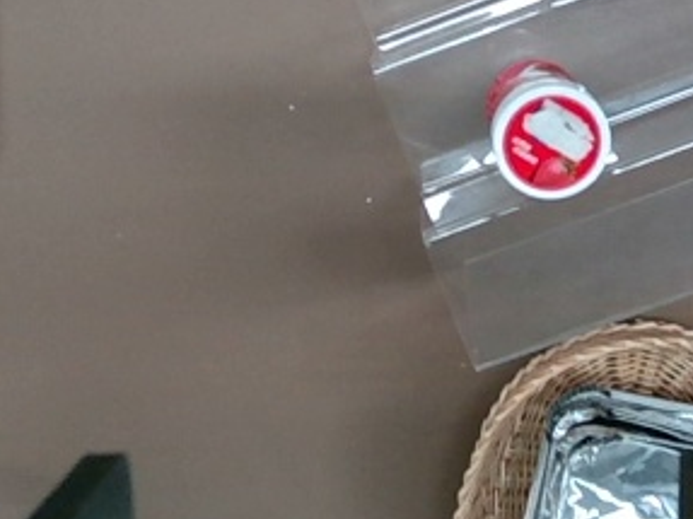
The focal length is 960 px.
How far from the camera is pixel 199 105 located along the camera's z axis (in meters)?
0.589

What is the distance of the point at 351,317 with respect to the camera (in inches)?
24.75

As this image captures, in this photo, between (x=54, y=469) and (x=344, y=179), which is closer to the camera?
(x=344, y=179)

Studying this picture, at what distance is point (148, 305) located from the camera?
0.641m

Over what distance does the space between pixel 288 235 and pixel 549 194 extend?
0.242m

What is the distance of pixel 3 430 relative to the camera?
68.5cm

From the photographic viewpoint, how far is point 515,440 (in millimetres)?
618

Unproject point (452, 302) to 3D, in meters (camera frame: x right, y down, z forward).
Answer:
(0.061, 0.025, 0.559)

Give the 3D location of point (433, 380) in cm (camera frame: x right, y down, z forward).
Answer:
(5.7, 7.8, 64.0)

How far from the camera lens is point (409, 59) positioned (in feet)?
1.831

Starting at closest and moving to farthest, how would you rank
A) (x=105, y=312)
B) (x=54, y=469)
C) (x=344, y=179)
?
1. (x=344, y=179)
2. (x=105, y=312)
3. (x=54, y=469)

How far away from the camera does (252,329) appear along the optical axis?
63.9cm

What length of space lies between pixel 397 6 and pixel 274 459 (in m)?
0.313

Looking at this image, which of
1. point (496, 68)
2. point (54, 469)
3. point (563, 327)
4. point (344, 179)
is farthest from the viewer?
point (54, 469)

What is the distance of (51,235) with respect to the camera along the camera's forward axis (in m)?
0.630

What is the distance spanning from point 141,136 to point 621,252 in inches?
11.72

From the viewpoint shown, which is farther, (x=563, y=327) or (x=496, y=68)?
(x=496, y=68)

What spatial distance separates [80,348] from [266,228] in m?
0.147

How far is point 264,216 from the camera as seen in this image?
2.003 feet

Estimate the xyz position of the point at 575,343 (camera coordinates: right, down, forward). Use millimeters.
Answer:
(142, 53, 594)

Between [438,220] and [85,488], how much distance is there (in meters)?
0.427

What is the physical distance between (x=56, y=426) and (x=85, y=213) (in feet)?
0.491

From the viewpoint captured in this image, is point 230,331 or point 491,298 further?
point 230,331
